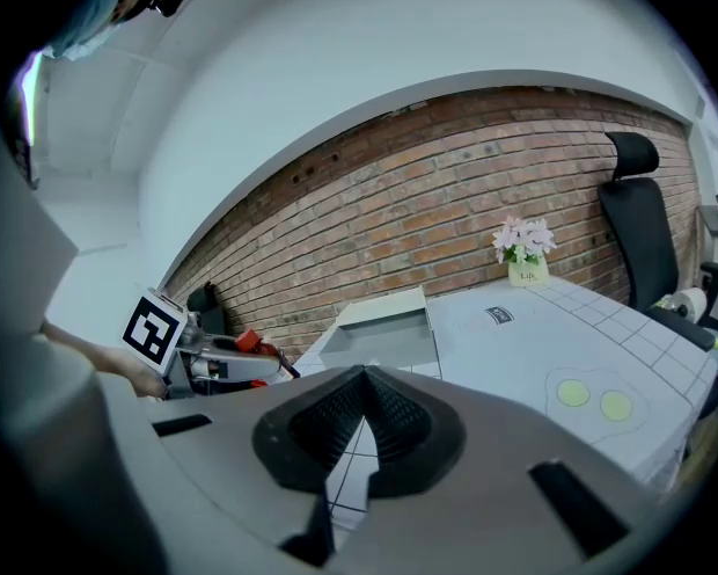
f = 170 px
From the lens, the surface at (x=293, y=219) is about 70.4 cm away.
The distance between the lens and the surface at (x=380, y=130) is 50.3 cm.
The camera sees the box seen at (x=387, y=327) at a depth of 45.1 cm.
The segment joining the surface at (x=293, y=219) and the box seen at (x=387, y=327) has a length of 59.3 cm.
